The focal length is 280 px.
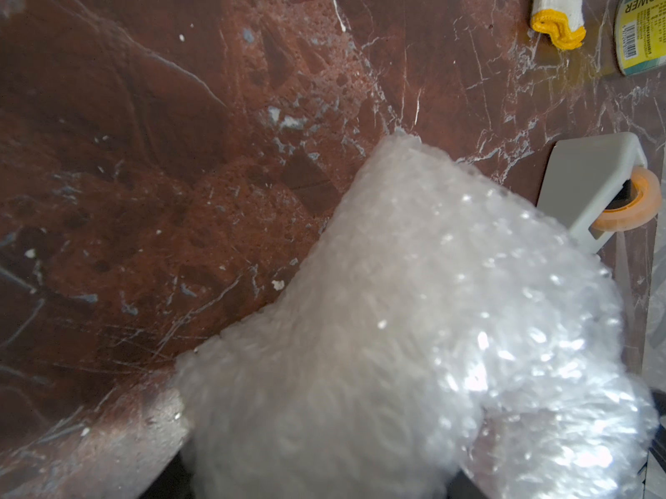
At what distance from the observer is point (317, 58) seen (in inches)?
5.29

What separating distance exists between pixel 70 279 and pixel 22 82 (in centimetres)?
6.0

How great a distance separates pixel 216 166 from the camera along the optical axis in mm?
112

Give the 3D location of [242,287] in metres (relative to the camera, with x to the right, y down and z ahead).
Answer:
(-0.041, 0.016, 0.122)

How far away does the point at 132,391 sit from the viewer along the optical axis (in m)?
0.101

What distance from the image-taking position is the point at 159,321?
0.105 meters

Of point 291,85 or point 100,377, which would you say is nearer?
point 100,377

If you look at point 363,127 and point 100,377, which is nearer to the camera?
point 100,377

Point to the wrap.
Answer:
[411, 324]

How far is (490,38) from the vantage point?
0.684ft

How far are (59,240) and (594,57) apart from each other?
45.5cm

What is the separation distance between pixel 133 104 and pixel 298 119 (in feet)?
0.218

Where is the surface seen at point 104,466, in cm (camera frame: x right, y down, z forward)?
(-8.5, 7.6, 9.7)

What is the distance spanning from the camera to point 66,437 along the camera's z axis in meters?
0.091

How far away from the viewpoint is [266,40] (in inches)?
4.73

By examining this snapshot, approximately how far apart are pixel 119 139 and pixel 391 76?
139 mm

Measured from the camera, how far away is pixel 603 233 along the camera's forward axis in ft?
0.818
